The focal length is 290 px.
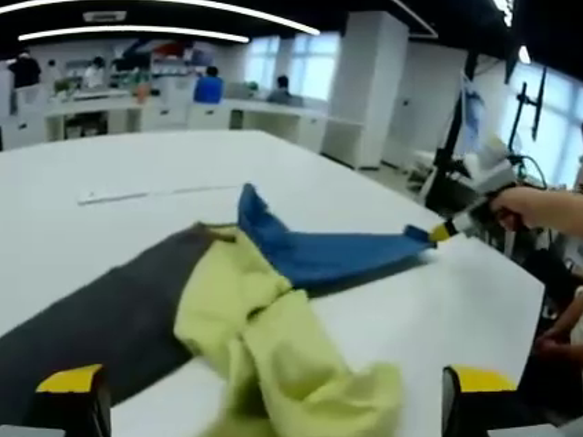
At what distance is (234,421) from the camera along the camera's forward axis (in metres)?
0.16

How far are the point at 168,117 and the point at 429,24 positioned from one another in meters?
4.20

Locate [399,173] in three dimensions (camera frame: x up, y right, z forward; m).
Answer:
(0.782, 1.793, 4.635)

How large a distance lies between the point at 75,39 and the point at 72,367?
686.2 centimetres

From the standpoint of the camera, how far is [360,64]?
398.0 centimetres

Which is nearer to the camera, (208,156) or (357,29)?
(208,156)

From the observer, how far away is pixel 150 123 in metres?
2.05

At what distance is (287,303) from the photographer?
9.61 inches

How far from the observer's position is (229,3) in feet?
13.70

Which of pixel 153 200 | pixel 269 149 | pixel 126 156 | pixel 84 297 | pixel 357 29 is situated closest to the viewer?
pixel 84 297

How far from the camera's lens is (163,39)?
16.249 feet

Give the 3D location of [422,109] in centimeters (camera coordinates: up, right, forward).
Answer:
(188.5, 222.6, 439.5)

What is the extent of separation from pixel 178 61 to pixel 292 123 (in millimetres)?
3862

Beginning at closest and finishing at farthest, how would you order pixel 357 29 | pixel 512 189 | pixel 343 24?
pixel 512 189, pixel 357 29, pixel 343 24

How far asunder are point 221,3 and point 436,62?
3.79m

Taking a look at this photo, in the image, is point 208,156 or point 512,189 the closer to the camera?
point 512,189

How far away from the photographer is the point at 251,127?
11.892 feet

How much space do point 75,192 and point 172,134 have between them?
1.852 feet

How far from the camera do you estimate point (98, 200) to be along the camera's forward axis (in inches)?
16.11

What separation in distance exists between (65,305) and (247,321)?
17.7 cm

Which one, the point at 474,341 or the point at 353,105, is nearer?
the point at 474,341

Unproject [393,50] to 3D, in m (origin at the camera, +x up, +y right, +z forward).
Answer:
(2.664, 1.615, 3.858)

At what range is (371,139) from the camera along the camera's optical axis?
4.29m
